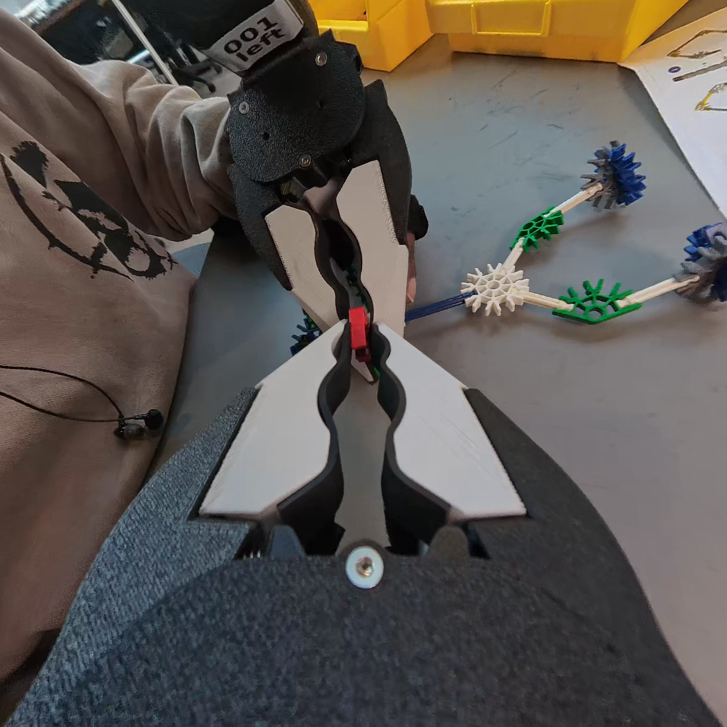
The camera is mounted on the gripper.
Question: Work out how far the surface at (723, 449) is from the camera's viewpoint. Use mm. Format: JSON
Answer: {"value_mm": 135}

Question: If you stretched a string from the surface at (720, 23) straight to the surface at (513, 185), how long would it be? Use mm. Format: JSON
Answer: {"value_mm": 189}

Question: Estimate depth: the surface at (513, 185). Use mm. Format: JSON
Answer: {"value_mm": 241}

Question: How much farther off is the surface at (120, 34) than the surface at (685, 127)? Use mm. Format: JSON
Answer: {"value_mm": 2431}

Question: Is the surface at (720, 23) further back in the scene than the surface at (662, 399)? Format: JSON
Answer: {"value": true}

